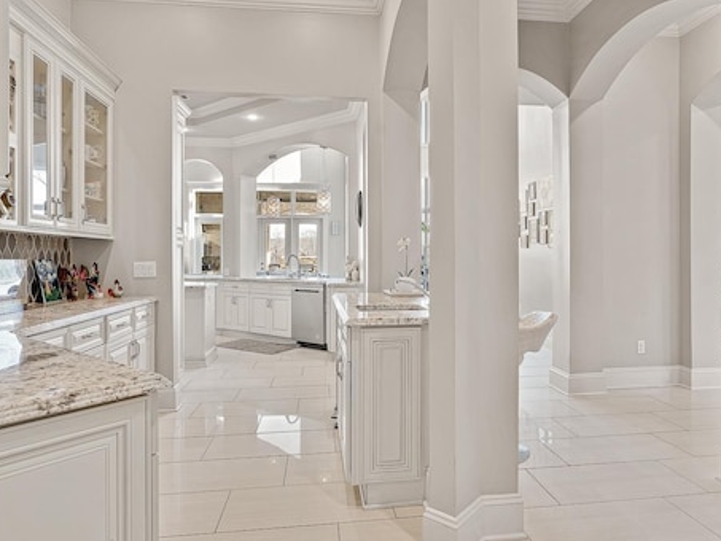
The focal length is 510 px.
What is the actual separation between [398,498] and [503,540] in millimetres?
532

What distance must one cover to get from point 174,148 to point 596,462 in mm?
3748

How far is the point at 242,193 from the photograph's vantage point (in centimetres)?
775

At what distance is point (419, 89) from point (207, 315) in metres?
3.34

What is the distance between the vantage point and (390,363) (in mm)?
2364

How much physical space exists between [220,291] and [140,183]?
3795 millimetres

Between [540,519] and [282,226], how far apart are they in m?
6.26

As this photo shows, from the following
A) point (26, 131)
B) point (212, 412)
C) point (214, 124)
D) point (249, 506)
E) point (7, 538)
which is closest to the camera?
point (7, 538)

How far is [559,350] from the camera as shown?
4.41 meters

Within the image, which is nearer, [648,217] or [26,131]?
[26,131]

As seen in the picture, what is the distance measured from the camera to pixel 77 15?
12.9 feet

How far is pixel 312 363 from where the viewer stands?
224 inches

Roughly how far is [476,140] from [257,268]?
246 inches

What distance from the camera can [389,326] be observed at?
92.4 inches

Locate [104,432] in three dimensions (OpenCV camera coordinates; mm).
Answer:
(-559, 352, 1153)

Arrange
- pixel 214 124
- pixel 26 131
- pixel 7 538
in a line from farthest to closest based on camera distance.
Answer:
pixel 214 124, pixel 26 131, pixel 7 538

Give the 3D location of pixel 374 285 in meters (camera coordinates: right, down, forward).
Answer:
(0.12, 0.12, 4.03)

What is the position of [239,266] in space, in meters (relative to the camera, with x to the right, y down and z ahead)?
(-1.80, -0.07, 7.75)

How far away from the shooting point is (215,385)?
475cm

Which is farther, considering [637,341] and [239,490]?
[637,341]

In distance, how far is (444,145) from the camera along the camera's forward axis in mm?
2034

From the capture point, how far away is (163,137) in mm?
4007

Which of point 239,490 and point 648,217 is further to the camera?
point 648,217
